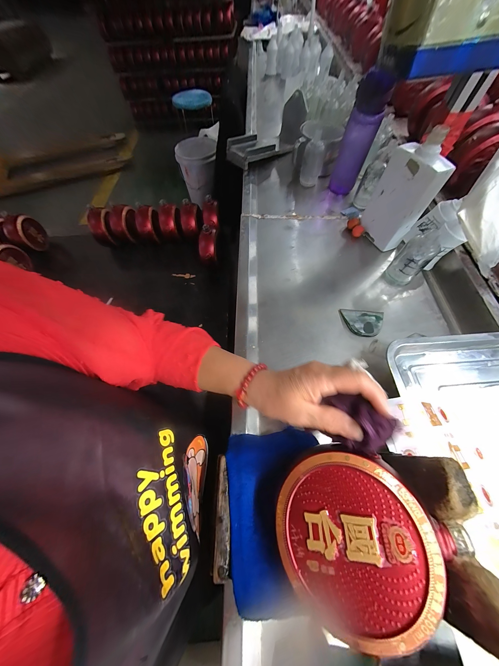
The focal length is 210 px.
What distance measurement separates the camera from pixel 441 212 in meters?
0.453

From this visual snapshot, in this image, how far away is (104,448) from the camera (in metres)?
0.181

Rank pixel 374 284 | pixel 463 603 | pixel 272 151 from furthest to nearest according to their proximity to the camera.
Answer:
pixel 272 151 → pixel 374 284 → pixel 463 603

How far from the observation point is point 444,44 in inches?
10.97

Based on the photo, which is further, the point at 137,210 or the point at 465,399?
the point at 137,210

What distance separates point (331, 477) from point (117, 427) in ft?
0.693

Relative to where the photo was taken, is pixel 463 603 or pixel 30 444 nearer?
pixel 30 444

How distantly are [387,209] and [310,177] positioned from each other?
0.280 metres

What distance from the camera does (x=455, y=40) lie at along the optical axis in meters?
0.276

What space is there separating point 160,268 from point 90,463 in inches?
35.79

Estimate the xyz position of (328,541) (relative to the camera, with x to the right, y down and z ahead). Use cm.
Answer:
(7.0, 18.4, 18.6)

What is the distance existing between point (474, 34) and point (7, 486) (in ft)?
2.189

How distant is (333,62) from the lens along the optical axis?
1051 mm

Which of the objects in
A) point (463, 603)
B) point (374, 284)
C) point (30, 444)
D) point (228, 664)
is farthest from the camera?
point (374, 284)

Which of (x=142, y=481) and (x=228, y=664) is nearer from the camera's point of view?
(x=142, y=481)

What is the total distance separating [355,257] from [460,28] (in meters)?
0.352

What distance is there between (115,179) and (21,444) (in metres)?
2.550

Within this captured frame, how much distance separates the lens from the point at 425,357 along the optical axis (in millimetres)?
332

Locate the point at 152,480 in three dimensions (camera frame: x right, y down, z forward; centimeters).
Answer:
(-9.5, 14.6, 20.7)

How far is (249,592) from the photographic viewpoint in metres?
0.214

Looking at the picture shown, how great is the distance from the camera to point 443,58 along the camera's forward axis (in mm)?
299

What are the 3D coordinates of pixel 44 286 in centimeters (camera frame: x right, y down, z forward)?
(-19.1, -4.4, 19.5)

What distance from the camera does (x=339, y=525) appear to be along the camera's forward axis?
0.187 metres
